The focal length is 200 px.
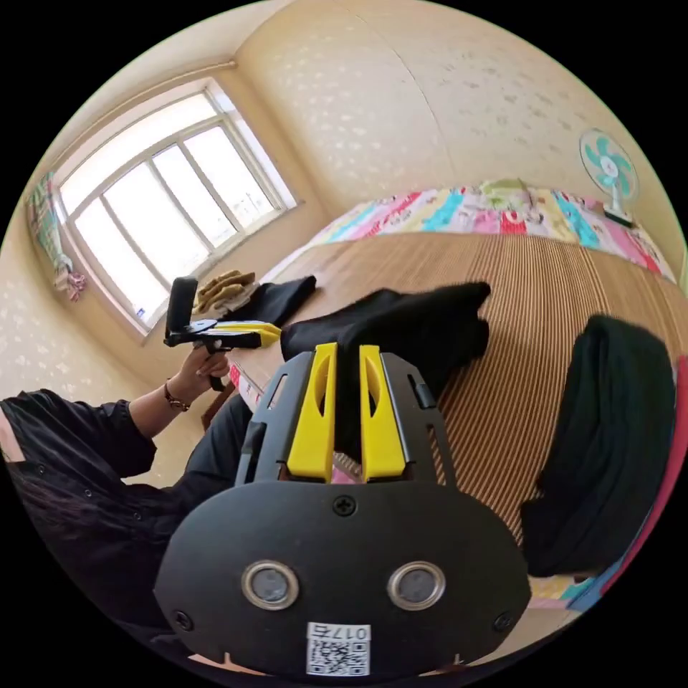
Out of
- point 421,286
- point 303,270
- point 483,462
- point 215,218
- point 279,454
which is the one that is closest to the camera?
point 279,454

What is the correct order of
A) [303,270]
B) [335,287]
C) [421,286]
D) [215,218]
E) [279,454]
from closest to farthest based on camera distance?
[279,454] < [421,286] < [335,287] < [303,270] < [215,218]

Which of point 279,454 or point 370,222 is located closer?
point 279,454

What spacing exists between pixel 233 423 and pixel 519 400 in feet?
2.264

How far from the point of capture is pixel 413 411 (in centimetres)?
7.7

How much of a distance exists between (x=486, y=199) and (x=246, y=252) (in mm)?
1829

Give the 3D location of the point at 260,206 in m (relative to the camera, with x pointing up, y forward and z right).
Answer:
(1.528, 1.687, -0.906)

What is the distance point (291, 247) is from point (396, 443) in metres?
2.075

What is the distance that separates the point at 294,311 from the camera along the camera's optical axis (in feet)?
2.388

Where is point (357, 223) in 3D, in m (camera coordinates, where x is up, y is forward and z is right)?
(0.885, 1.222, 0.076)

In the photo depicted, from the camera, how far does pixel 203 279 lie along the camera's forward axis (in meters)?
1.372

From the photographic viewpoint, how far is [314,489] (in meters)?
0.048

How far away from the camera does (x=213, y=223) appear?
4.664 ft

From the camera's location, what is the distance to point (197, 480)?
38.3 cm

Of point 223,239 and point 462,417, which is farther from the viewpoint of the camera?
point 223,239

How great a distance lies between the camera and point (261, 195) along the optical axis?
1.643 m

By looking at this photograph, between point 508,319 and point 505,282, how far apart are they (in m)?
0.138

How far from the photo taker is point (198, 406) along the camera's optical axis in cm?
160.9

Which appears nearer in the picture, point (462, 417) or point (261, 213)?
point (462, 417)

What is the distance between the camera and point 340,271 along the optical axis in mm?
787

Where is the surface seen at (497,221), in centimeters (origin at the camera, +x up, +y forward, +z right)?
(52.4, 57.0, 61.3)

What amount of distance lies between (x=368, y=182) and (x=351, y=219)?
19.53 inches

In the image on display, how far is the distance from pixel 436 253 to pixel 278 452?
714mm
